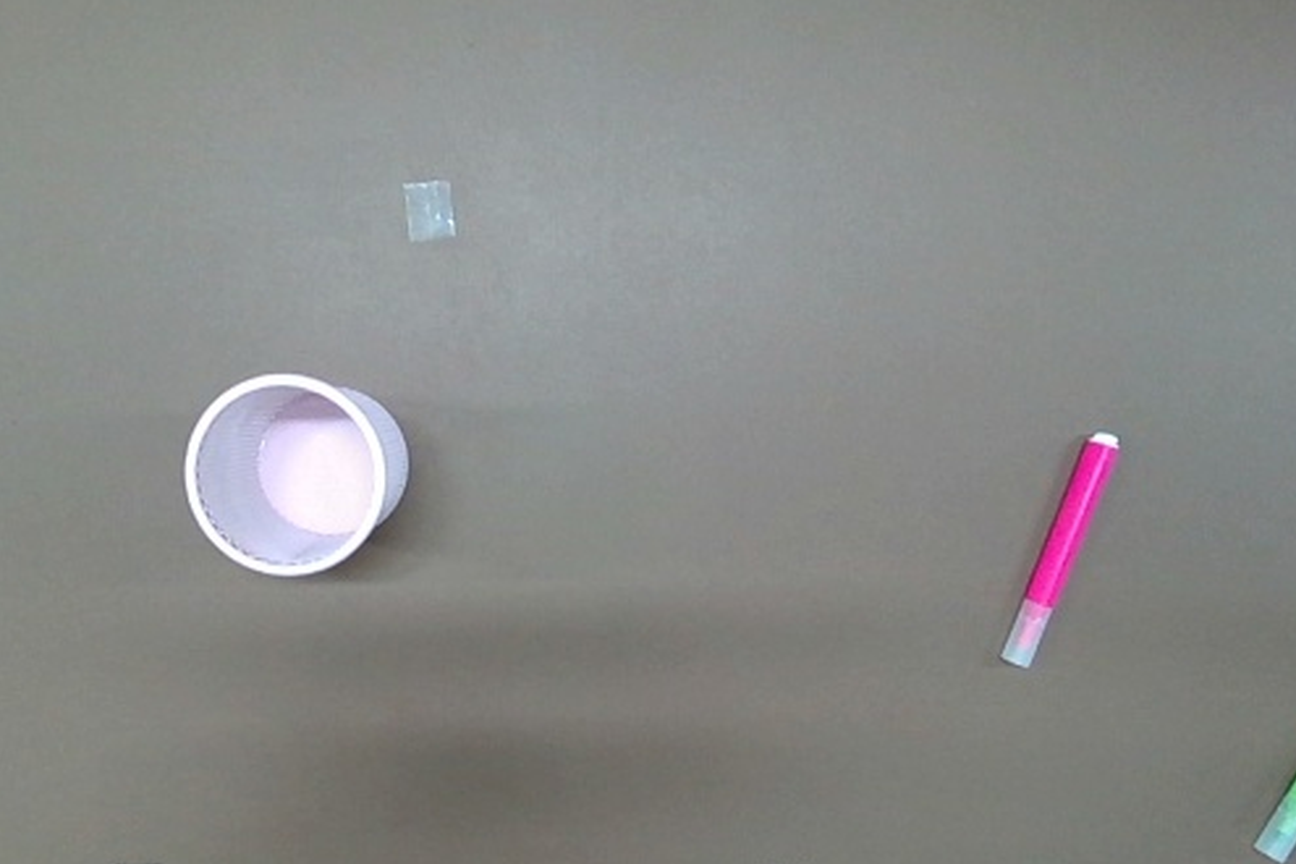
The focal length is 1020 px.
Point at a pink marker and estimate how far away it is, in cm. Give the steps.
Location: (1095, 459)
Edge pixels: (1016, 662), (1106, 436)
Apparent size = √((1106 - 1016)² + (662 - 436)²) = 243 px
Real size ≈ 12.8 cm
Depth = focal length × real size / apparent size = 1020 × 12.8 / 243 = 53.7 cm
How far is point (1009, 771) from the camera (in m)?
0.555
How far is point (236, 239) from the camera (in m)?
0.525
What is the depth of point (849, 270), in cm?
52.3
